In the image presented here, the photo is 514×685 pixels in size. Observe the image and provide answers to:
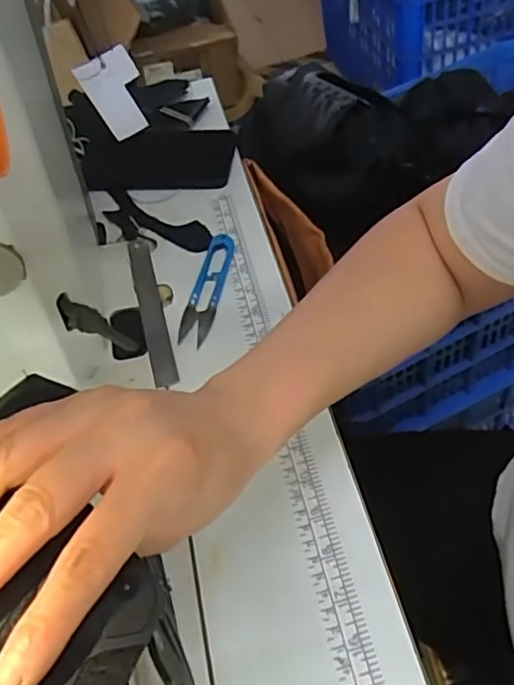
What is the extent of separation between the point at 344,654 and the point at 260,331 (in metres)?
0.235

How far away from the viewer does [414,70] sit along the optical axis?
151.6 centimetres

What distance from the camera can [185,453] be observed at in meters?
0.231

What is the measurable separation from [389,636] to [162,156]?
0.511 m

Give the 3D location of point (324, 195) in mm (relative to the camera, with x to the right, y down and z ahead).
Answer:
(71, -155, 629)

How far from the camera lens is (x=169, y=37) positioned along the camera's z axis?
1.562 m

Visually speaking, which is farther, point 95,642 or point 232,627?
point 232,627

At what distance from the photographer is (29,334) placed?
42.1cm

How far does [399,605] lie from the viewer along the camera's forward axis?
0.363 meters

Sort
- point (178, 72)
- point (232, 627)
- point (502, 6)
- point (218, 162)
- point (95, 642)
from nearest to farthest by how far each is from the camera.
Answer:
point (95, 642) < point (232, 627) < point (218, 162) < point (502, 6) < point (178, 72)

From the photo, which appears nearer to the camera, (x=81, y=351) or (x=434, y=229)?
(x=434, y=229)

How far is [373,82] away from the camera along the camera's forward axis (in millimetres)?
1738

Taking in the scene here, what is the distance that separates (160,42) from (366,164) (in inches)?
45.82

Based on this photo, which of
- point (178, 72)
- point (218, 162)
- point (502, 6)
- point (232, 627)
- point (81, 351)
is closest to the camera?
point (232, 627)

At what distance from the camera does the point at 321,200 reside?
629 mm

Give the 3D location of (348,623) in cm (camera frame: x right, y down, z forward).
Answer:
(5.3, 15.9, 36.3)

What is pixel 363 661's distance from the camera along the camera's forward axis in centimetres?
35.1

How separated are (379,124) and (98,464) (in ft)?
1.714

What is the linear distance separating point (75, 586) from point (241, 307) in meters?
0.323

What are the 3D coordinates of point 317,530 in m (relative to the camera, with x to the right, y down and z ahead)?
(0.038, 0.117, 0.396)

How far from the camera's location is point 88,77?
39.4 cm

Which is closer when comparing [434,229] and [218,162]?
[434,229]

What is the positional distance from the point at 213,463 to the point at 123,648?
0.069 metres
